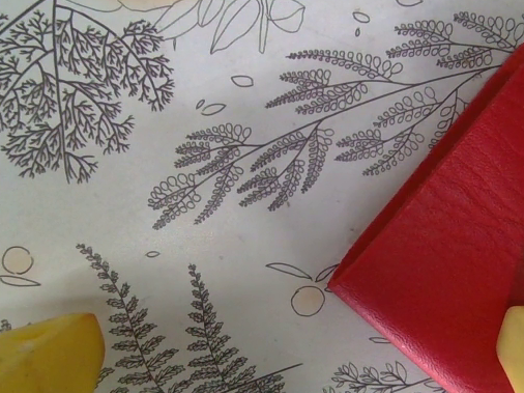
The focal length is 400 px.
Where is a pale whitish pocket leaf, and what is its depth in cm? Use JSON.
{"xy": [239, 18], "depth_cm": 10.2}
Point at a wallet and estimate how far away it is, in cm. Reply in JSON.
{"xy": [505, 220], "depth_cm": 9.0}
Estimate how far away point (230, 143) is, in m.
0.102
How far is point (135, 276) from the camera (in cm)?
10.1
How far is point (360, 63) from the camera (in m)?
0.104
